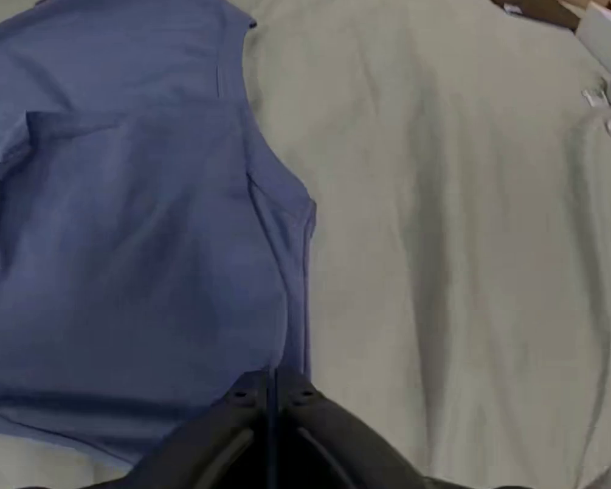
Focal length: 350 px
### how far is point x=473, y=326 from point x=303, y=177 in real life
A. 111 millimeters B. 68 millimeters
A.

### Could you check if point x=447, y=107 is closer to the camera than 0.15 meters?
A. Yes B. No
B.

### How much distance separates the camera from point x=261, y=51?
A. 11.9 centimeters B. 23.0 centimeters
B.

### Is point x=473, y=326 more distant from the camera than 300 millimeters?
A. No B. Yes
A.

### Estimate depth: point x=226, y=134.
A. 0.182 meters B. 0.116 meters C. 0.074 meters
A.

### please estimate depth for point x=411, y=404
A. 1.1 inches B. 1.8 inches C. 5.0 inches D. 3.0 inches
C.

